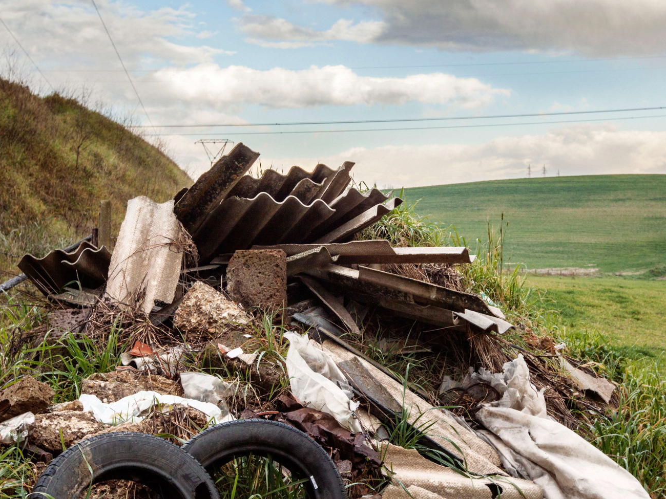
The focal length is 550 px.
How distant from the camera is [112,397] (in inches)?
139

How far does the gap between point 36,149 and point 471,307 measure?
13.2m

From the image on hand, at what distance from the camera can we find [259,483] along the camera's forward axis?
2.92m

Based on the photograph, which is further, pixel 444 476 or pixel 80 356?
pixel 80 356

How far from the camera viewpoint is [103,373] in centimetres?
377

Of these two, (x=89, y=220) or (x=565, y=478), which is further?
(x=89, y=220)

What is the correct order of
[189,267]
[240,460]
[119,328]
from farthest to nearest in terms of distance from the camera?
[189,267] → [119,328] → [240,460]

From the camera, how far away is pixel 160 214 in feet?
17.8

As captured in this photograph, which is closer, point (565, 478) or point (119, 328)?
point (565, 478)

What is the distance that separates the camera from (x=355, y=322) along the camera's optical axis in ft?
16.1

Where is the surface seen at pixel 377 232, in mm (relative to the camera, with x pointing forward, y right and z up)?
(7032, 576, 220)

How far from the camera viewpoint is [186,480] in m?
2.46

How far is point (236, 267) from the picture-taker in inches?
184

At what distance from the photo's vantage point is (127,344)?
4.18 meters

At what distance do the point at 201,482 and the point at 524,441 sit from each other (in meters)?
2.51

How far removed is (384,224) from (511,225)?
30.5m

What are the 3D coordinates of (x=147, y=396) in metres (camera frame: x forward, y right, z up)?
(3.43, -1.12, -0.90)

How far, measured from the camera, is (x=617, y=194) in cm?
4027

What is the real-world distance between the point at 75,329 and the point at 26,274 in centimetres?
122

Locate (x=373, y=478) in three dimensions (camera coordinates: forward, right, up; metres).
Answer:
(3.22, 0.24, -1.36)

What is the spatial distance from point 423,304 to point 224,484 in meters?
2.48

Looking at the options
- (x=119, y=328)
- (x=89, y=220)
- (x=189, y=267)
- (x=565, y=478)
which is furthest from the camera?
(x=89, y=220)

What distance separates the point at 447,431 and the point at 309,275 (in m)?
1.95
